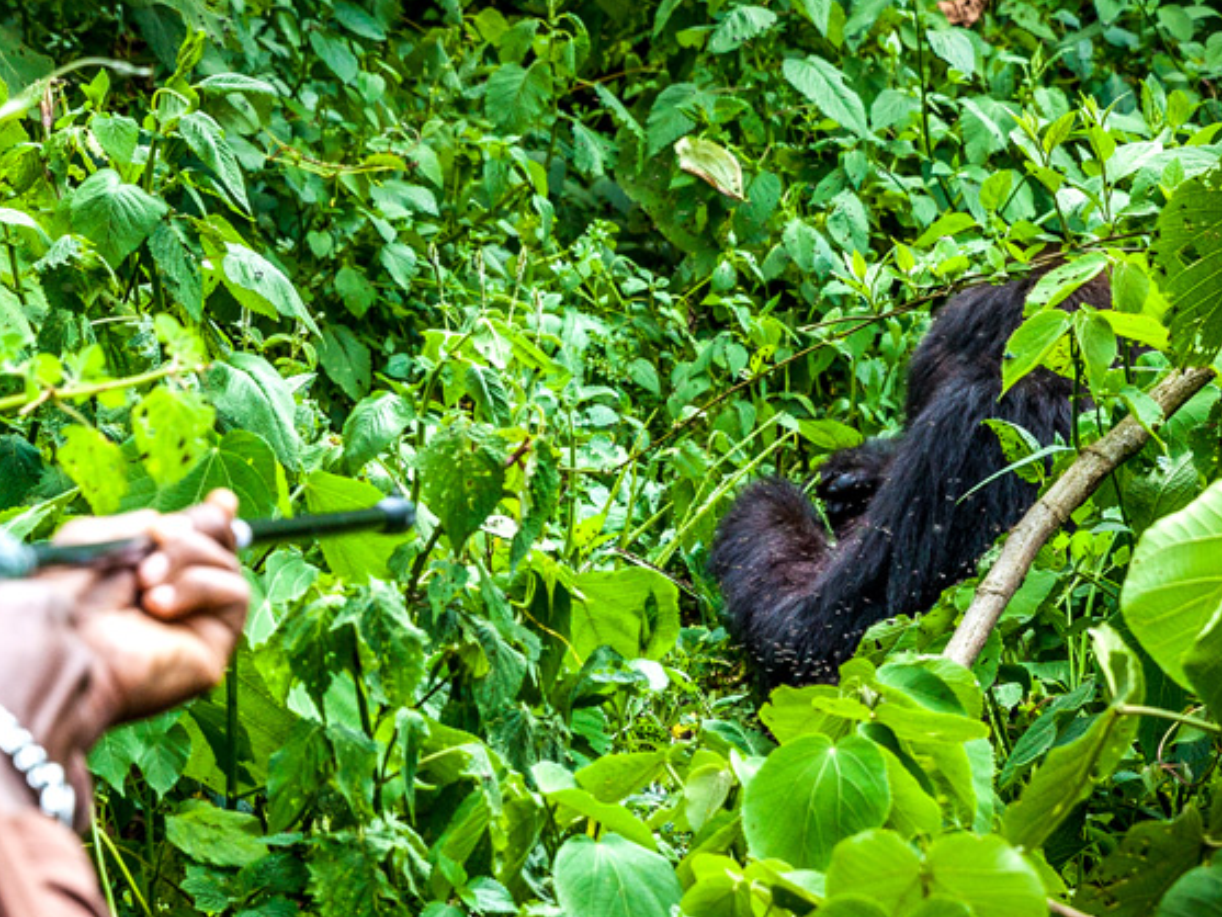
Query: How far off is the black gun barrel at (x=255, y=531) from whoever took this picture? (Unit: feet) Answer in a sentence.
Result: The black gun barrel at (x=255, y=531) sits 6.4 feet from the camera.
